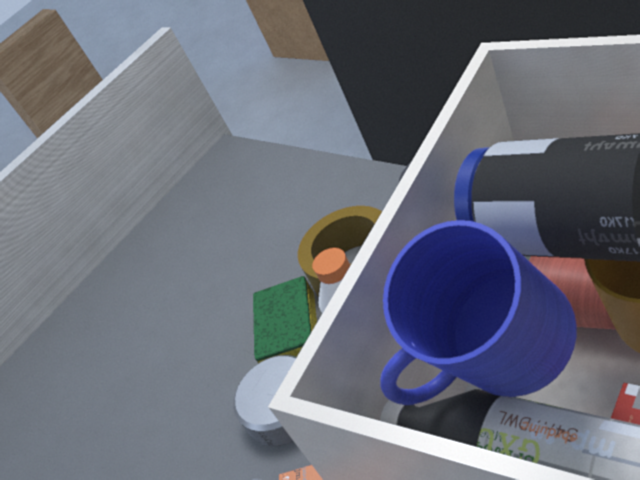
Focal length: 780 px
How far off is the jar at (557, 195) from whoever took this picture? Roughly 509 mm from the viewpoint.
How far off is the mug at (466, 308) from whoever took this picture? Roughly 541 mm from the viewpoint.
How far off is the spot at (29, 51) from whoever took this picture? Roughly 3169 mm from the viewpoint.
